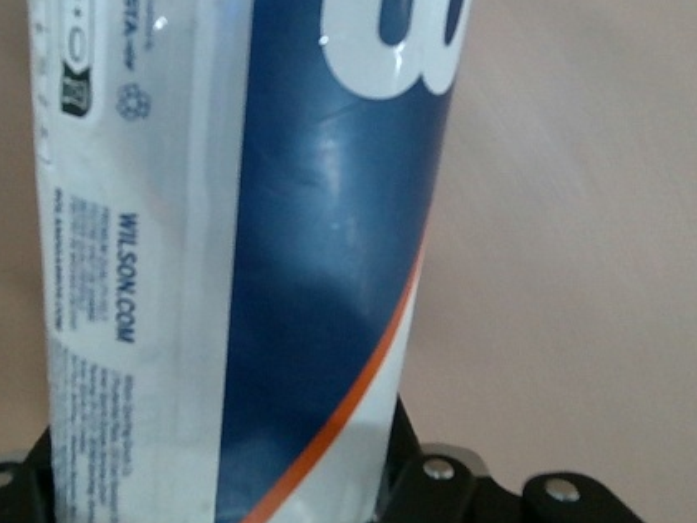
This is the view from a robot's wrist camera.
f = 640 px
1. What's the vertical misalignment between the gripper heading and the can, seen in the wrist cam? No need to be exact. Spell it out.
Up by seven centimetres.
